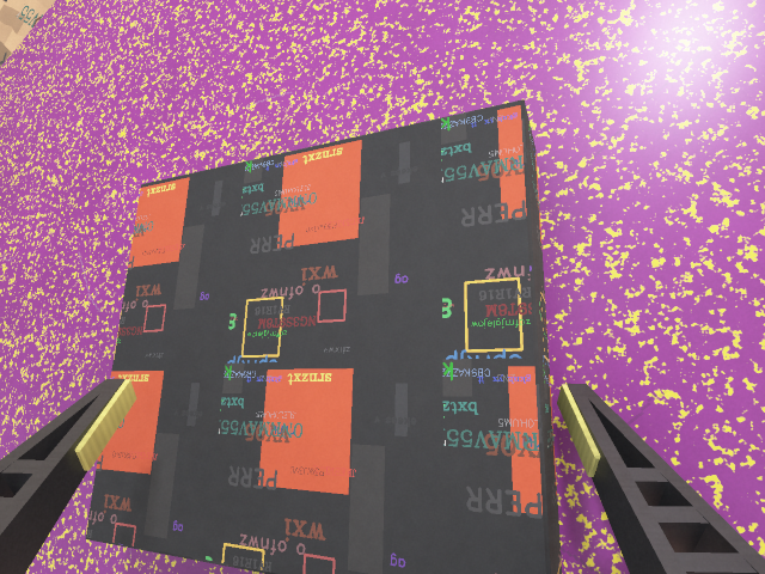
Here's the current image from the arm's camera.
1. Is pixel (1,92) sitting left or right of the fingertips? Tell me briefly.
Left, judging by the image.
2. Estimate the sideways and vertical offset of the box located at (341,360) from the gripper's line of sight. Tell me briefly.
Jog 1 millimetre left and 5 millimetres up.
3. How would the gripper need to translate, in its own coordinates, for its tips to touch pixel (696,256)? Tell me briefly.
Approximately 83 millimetres right, 27 millimetres up and 18 millimetres forward.
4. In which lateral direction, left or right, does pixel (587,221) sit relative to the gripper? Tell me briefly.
Right, as far as I can tell.
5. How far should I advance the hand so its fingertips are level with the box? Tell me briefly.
Still 5 millimetres.
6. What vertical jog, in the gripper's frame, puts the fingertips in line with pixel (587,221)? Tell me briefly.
Looks like 30 millimetres up.
